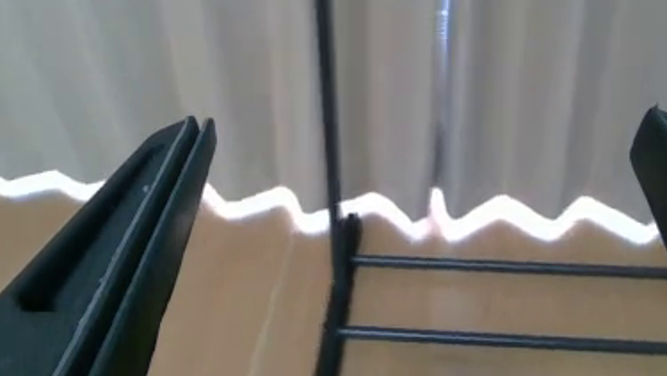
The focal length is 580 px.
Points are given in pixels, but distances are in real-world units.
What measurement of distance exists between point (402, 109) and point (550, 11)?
29.8cm

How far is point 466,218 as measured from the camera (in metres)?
1.141

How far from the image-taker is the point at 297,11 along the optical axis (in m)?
0.931

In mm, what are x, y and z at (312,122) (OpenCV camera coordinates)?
(-39, -120, 1052)

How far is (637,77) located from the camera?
3.033ft

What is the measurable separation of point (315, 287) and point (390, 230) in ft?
0.684

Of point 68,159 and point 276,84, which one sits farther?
point 68,159

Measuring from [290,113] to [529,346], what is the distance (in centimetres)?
57.2

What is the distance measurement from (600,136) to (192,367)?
793 millimetres

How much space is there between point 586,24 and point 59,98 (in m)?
0.963

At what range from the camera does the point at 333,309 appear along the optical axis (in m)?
0.951

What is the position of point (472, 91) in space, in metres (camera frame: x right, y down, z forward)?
(0.236, -0.165, 0.975)

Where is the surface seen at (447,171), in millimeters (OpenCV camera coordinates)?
(214, -32, 1087)

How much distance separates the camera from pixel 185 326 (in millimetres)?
996

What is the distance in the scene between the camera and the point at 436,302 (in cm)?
100.1

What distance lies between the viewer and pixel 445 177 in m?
1.096

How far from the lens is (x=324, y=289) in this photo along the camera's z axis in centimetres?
102.8

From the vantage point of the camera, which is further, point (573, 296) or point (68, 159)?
point (68, 159)

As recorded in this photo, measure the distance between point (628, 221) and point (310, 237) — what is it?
0.616 metres

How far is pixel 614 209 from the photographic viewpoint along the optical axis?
109.4 centimetres
